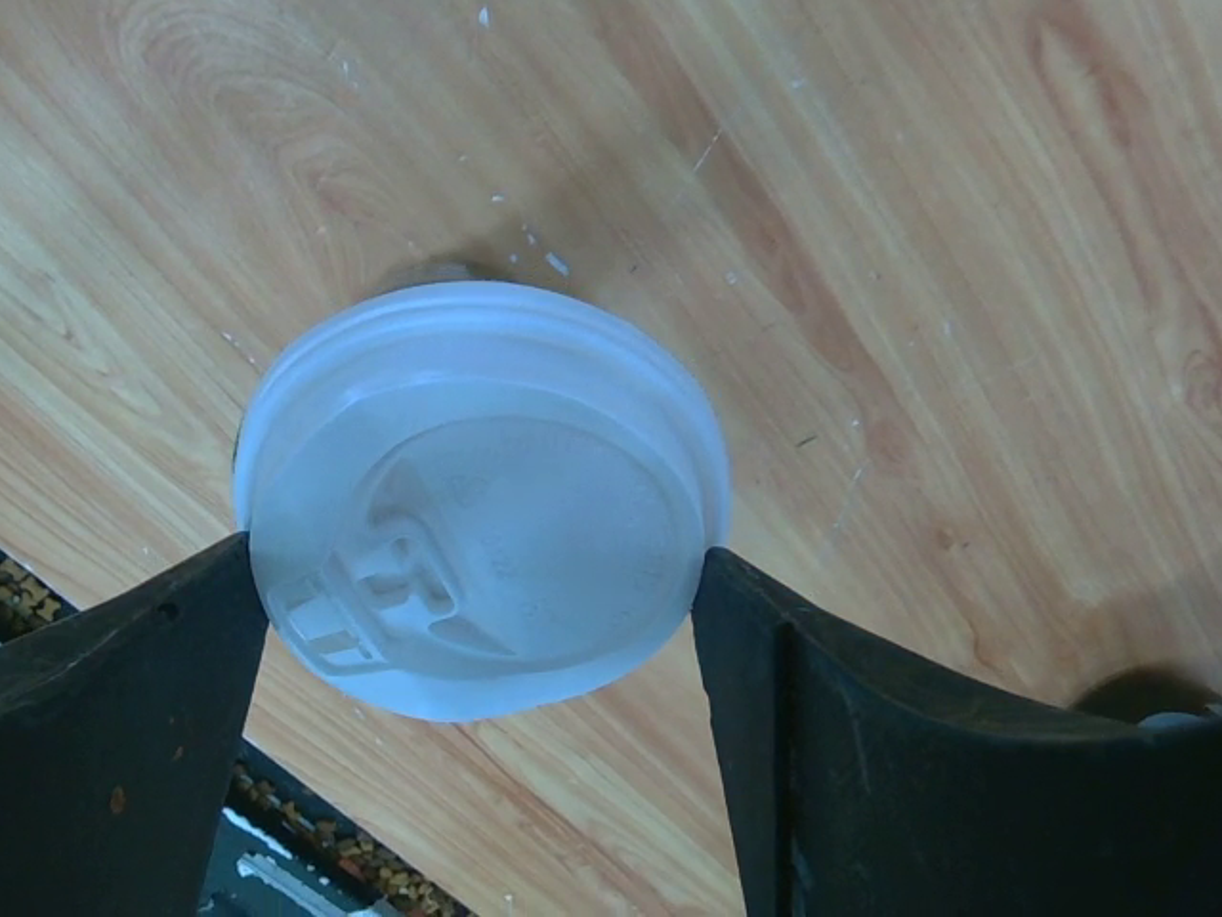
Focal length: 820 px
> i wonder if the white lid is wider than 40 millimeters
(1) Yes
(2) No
1
